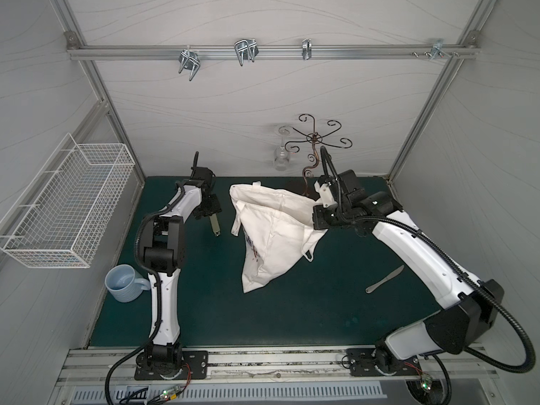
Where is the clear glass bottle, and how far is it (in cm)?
(282, 161), 102.7 cm
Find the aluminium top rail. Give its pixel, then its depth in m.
(73, 52), 0.790 m
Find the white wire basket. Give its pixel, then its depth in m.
(58, 221), 0.690 m
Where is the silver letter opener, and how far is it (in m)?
(368, 290), 0.898 m
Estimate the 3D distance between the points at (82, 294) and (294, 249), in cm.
68.9
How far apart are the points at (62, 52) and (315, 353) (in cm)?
116.5
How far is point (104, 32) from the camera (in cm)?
80.4
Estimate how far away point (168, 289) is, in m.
0.62
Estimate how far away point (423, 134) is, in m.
1.05
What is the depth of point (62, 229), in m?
0.68
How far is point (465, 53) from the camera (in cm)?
80.3
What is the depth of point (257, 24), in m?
0.78
